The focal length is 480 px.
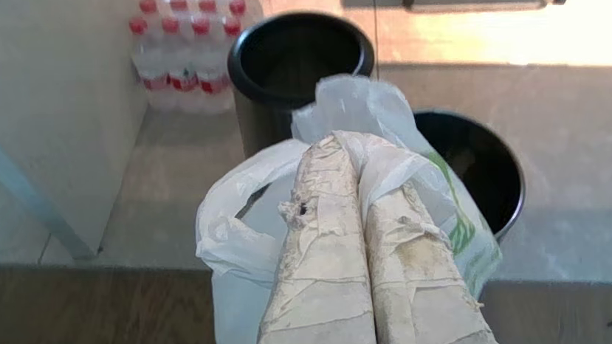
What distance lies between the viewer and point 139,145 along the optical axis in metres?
1.007

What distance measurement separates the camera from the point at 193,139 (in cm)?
101.1

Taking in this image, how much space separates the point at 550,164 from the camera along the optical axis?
0.929 m

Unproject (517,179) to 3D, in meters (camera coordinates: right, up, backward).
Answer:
(0.247, -0.008, -0.556)

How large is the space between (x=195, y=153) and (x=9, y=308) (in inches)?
16.69

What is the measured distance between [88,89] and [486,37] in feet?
2.978

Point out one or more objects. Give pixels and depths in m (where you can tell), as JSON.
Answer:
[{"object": "trash bag", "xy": [348, 105]}, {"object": "steel bin", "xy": [488, 162], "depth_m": 0.611}, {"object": "dark wood floor", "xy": [23, 331], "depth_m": 0.783}, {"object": "darker bin", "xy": [263, 121], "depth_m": 0.661}]

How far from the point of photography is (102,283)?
2.707 feet

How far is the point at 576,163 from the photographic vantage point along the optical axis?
0.929 m

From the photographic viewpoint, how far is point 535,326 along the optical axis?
0.750m

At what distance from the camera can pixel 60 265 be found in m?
0.851

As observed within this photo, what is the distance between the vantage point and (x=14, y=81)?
2.104 feet

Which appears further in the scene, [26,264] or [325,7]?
[325,7]

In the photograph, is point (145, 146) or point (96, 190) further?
point (145, 146)

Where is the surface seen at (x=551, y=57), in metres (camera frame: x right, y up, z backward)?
(0.577, 0.268, -1.117)

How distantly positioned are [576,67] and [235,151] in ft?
2.630

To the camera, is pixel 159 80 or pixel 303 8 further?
pixel 303 8

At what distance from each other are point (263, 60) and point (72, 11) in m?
0.320
